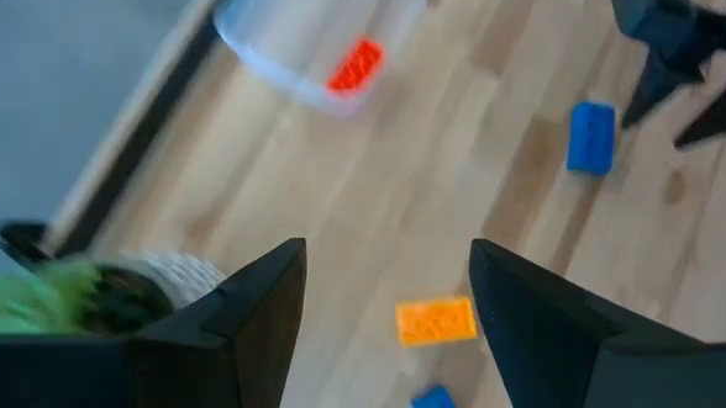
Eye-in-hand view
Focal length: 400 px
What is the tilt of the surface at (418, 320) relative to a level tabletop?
3 degrees

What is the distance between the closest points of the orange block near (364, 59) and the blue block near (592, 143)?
0.187 m

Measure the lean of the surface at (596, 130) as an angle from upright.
88 degrees

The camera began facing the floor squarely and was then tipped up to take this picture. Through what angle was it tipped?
8 degrees

